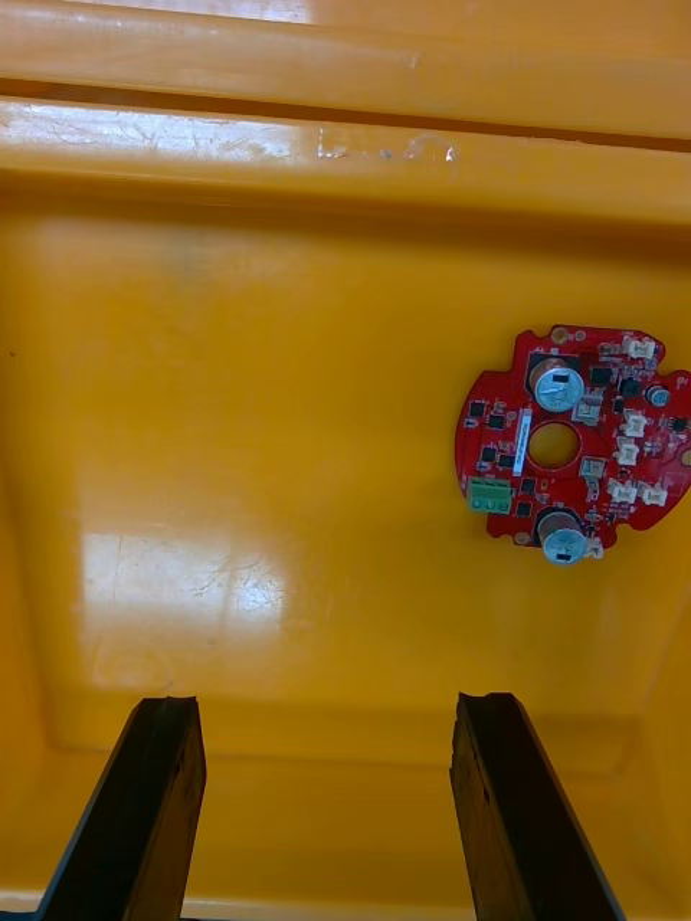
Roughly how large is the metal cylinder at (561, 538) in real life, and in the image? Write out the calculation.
Real size: about 2.1 cm
Endpoints: (553, 511), (570, 563)
Size in pixels = sqrt((570 - 553)^2 + (563 - 511)^2) = 55 px
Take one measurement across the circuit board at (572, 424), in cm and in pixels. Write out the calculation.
Real size: about 8.8 cm
Endpoints: (572, 327), (572, 561)
Size in pixels = 561 - 327 = 234 px
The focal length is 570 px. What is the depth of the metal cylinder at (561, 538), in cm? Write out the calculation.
Distance from the camera = focal length * real size / size in pixels = 570 * 2.1 / 55 = 21.8 cm
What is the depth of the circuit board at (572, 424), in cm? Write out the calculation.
Distance from the camera = focal length * real size / size in pixels = 570 * 8.8 / 234 = 21.4 cm
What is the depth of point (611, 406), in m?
0.207
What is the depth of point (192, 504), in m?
0.235
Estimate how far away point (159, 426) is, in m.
0.222
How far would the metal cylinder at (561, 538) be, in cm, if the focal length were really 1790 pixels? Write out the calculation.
Distance from the camera = focal length * real size / size in pixels = 1790 * 2.1 / 55 = 68.3 cm
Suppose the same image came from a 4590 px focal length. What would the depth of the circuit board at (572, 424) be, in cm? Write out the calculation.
Distance from the camera = focal length * real size / size in pixels = 4590 * 8.8 / 234 = 172.6 cm
